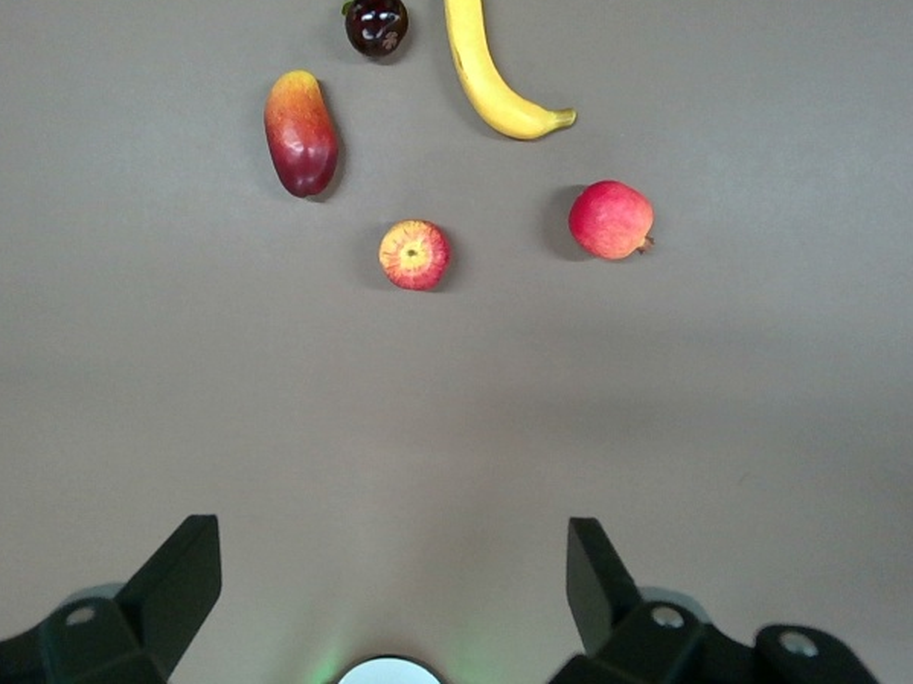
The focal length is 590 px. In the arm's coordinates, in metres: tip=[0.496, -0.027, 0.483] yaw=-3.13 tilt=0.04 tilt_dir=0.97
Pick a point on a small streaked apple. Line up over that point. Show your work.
Small streaked apple: at (413, 253)
Spot straight below the gripper: (432, 326)
Offset right in the image: about -0.015 m
Offset up in the image: about 0.080 m
Image right, in the arm's axes = (cos(yaw), sin(yaw)) = (cos(-3.13), sin(-3.13)) = (-1.000, -0.012)
Image up, in the arm's axes = (-sin(yaw), cos(yaw)) = (0.012, -1.000)
Move = offset right * image right + offset up * image up = -0.015 * (-1.000, -0.012) + 0.080 * (0.012, -1.000) = (0.016, -0.080) m
New position = tip + move = (0.496, -0.027) + (0.016, -0.080) = (0.512, -0.107) m
Length of the move = sqrt(0.016^2 + (-0.080)^2) = 0.082 m
Already lined up (within 0.02 m)? 0.082 >= 0.02, so no
